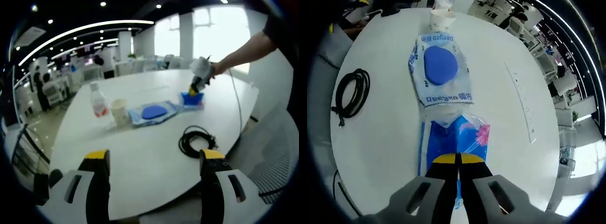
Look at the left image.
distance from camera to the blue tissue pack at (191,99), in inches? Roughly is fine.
I'd say 18 in.
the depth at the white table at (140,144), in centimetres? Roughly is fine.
29 cm from the camera.
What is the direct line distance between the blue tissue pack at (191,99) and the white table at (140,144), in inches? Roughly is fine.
Close to 12 in.
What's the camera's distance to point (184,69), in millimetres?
1430 mm.
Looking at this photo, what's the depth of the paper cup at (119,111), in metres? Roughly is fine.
0.32 m, roughly.
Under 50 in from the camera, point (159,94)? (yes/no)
yes
